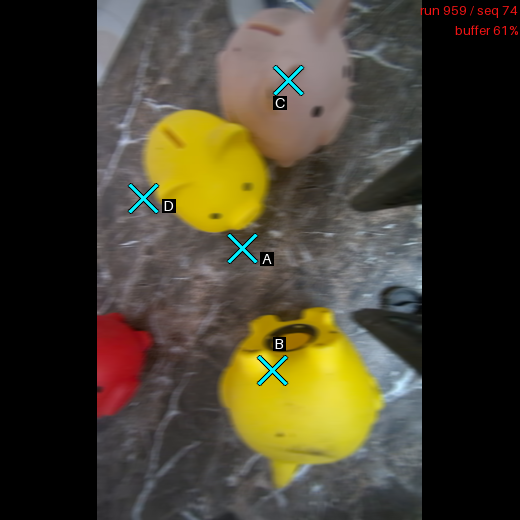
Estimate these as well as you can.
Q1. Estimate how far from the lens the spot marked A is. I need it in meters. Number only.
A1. 0.235

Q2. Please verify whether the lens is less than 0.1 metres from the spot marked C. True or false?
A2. False

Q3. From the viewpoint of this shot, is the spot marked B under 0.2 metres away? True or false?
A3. True

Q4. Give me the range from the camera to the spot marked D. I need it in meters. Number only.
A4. 0.270

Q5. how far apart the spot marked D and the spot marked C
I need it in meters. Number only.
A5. 0.229

